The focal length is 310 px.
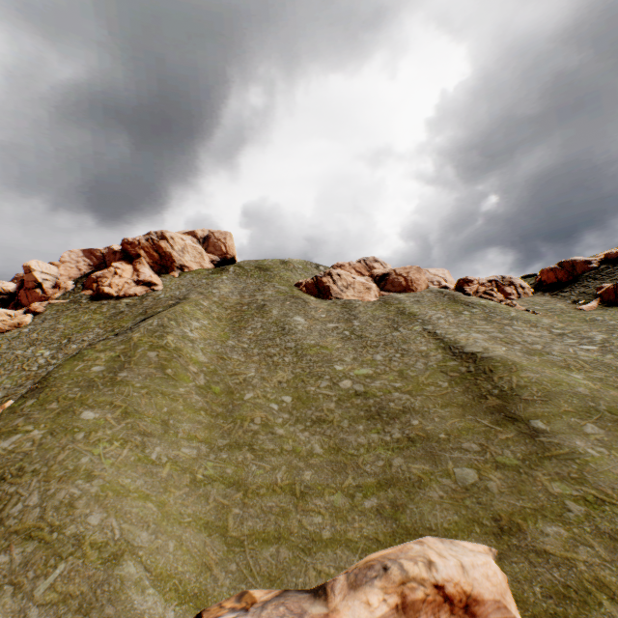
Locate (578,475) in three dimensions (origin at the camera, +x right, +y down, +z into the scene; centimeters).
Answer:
(1363, 841, 1560)

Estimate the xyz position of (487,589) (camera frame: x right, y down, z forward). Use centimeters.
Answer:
(629, 991, 1091)

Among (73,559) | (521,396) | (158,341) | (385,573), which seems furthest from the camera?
(158,341)

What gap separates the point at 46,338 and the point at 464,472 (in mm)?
55385

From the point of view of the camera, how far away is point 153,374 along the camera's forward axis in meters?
27.8

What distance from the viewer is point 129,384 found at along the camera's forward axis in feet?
84.0

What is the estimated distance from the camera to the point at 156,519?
14508 mm

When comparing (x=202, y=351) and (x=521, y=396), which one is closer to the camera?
(x=521, y=396)

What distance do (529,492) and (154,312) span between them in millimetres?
50762

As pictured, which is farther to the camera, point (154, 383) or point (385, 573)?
point (154, 383)

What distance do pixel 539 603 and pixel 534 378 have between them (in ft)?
53.8

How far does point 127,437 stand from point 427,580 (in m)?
18.1

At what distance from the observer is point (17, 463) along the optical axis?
55.6ft

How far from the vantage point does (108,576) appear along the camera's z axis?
38.8 ft

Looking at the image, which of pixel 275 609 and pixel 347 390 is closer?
pixel 275 609

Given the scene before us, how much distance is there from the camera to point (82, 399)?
22.9 metres

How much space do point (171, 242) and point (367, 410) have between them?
62.9m

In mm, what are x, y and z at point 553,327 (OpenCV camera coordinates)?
(28989, 2230, 36594)

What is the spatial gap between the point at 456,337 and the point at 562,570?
952 inches

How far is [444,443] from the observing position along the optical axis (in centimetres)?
1980

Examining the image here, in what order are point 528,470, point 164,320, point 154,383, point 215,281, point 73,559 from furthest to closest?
1. point 215,281
2. point 164,320
3. point 154,383
4. point 528,470
5. point 73,559

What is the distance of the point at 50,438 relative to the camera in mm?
18688

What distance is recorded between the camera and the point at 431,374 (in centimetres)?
2844
